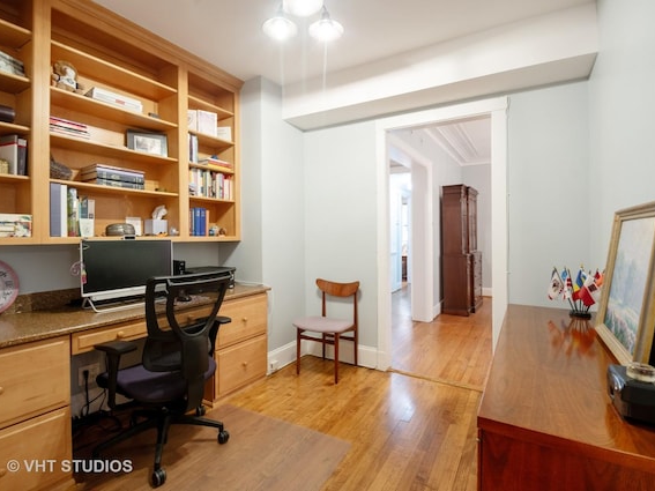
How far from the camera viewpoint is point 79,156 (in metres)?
2.31

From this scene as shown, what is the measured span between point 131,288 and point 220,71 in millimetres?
1909

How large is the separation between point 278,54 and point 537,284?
8.55 feet

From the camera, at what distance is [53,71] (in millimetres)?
2103

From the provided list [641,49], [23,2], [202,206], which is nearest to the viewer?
[641,49]

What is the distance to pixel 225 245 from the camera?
3.23m

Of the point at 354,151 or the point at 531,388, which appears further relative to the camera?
the point at 354,151

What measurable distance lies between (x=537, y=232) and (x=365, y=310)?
156 cm

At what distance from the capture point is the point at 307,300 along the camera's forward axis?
11.3 ft

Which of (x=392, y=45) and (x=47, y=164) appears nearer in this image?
(x=47, y=164)

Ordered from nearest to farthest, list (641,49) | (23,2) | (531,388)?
(531,388) → (641,49) → (23,2)

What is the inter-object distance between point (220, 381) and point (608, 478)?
2307 millimetres

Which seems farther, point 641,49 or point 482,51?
point 482,51

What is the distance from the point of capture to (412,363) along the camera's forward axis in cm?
323

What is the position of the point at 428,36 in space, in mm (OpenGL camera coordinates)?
(714, 1479, -2355)

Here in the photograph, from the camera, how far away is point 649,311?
0.97 m

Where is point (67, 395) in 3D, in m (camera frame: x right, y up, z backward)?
(-1.27, -0.74, -1.69)

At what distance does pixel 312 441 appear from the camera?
6.65 ft

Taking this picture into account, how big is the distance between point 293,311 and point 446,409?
5.27 feet

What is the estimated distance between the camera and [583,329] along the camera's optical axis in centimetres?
165

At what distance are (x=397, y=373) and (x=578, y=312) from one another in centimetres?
156

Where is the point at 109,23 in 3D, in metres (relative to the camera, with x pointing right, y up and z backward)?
(-1.38, 1.40, -2.17)

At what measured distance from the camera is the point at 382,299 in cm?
308
